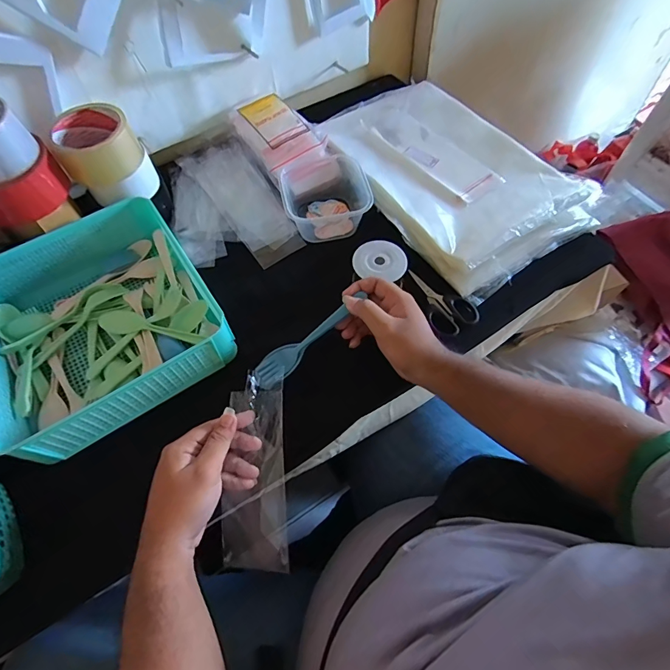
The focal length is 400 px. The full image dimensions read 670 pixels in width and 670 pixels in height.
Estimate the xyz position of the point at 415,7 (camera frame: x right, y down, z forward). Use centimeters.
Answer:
(14.3, -58.2, 71.0)

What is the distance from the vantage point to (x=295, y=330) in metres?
0.572

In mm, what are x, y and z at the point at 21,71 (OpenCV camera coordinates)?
(-363, -306, 463)

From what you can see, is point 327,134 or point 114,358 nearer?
point 114,358

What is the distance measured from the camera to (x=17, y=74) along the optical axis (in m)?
0.462

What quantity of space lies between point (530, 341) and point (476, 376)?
2.121 ft

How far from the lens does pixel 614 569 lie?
239 mm

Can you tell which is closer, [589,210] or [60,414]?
[60,414]

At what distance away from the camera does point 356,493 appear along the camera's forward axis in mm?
600

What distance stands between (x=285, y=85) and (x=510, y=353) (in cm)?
76.0

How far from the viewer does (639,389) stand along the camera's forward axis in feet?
3.200

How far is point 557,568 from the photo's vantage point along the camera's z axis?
270 mm

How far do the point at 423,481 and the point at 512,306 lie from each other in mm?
253

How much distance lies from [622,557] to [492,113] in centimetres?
159.4

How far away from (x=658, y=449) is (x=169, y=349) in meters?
0.500

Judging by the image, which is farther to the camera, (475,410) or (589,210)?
(589,210)

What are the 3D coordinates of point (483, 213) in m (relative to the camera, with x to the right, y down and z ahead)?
(0.200, -0.165, 0.539)

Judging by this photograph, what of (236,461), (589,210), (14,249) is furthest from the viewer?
(589,210)

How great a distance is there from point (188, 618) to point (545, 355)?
0.915 m

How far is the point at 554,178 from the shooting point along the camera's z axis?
22.29 inches

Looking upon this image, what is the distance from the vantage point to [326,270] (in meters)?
0.573

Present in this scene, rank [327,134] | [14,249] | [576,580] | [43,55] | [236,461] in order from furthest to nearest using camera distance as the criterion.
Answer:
[327,134]
[14,249]
[43,55]
[236,461]
[576,580]

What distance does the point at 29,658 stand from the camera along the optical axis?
1.254 feet
